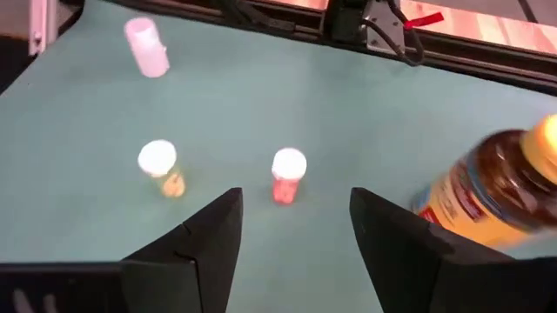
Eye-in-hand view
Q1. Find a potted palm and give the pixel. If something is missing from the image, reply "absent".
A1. absent

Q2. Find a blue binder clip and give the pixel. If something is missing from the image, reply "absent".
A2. absent

Q3. Which one is more distant from the lens: the point at [318, 299] or the point at [536, 62]?
A3. the point at [536, 62]

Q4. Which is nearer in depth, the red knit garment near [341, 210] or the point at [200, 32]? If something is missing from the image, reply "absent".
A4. absent

